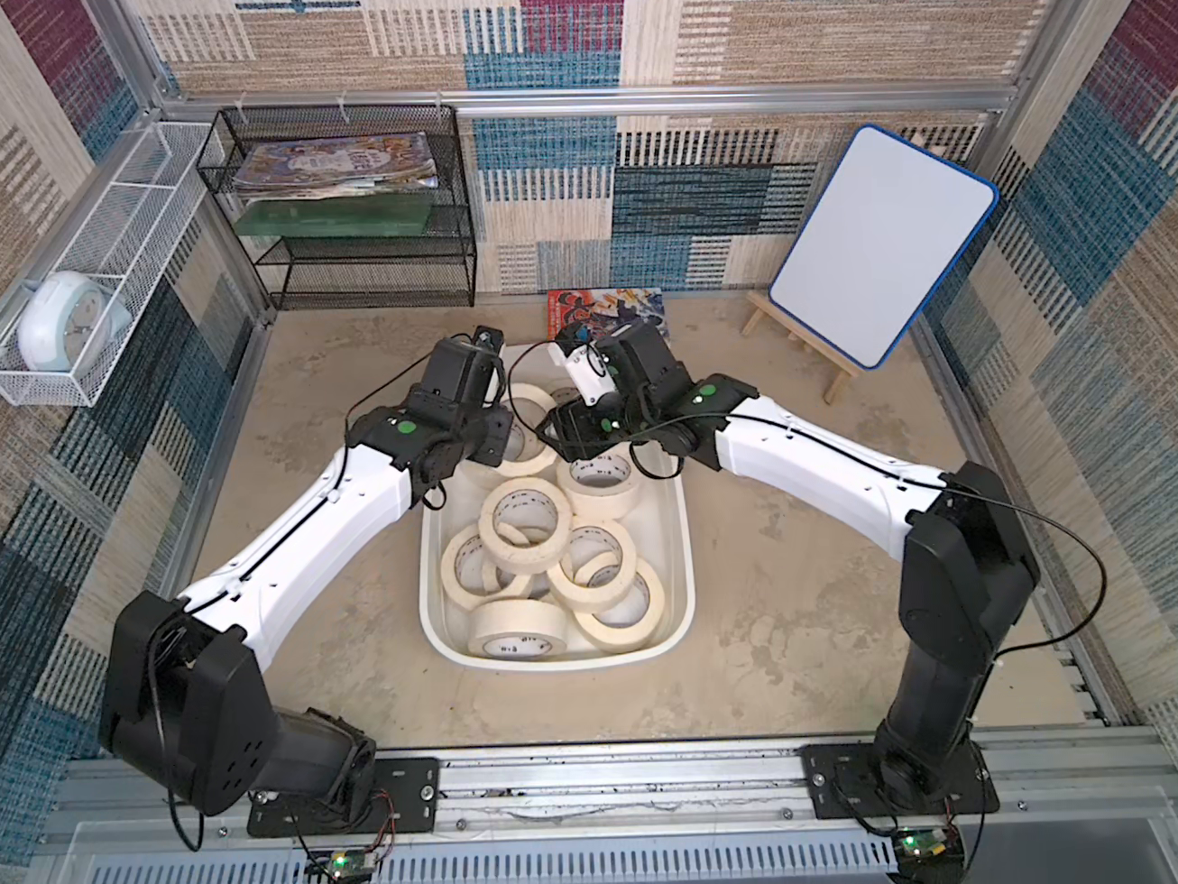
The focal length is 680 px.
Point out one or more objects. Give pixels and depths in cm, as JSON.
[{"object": "green book on shelf", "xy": [379, 214], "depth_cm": 102.9}, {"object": "blue framed whiteboard", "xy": [888, 216], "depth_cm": 87.7}, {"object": "colourful book on shelf", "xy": [384, 161], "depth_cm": 87.2}, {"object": "wooden easel stand", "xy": [783, 322], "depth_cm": 109.2}, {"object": "black wire shelf rack", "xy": [372, 199], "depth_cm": 83.1}]
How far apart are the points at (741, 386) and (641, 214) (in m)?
0.583
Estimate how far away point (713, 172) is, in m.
1.095
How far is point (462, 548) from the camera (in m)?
0.860
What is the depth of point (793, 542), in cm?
94.4
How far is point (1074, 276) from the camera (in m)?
0.896
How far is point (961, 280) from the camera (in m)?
1.152
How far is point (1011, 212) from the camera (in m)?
1.020
